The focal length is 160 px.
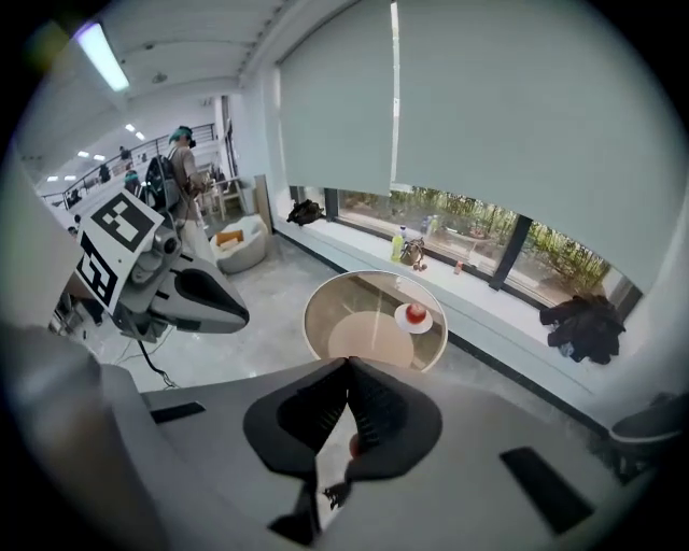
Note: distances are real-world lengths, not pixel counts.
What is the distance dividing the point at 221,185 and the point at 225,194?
0.718ft

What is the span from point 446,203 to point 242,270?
229.5 centimetres

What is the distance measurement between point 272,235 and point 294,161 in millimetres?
1396

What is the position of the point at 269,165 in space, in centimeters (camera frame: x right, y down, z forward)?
(-112.6, -161.7, 197.9)

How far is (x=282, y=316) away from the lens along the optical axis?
1.312 metres

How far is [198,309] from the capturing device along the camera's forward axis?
13.1 centimetres

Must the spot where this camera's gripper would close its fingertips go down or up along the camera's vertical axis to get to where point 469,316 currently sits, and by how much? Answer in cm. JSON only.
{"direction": "down", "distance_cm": 20.3}

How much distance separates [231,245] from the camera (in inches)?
75.47

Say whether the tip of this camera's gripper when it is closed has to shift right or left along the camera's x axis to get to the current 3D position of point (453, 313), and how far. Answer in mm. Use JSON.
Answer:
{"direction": "right", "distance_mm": 707}

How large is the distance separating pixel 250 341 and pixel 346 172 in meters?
1.671

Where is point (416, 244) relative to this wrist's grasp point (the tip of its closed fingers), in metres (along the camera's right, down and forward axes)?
(0.471, -0.260, 0.925)

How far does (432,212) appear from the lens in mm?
1161

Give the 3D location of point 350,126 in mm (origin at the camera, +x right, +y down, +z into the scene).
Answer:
(30, -1257, 1085)

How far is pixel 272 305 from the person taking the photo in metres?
1.426

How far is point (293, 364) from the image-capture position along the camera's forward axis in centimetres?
97.8

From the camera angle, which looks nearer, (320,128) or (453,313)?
(453,313)

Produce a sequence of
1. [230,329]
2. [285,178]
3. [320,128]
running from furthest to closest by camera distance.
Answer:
[285,178] → [320,128] → [230,329]

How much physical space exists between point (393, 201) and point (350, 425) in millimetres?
1664

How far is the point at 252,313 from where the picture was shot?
1342 mm

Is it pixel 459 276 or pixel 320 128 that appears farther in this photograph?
pixel 320 128

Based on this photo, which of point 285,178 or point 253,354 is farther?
point 285,178

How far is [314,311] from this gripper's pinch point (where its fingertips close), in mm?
705

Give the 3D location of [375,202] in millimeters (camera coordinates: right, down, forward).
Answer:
(283, -728, 1531)

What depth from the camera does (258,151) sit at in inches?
80.48

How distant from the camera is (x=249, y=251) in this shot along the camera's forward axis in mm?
1838

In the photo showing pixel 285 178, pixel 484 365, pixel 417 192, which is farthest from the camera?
pixel 285 178

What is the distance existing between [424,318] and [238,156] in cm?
477.6
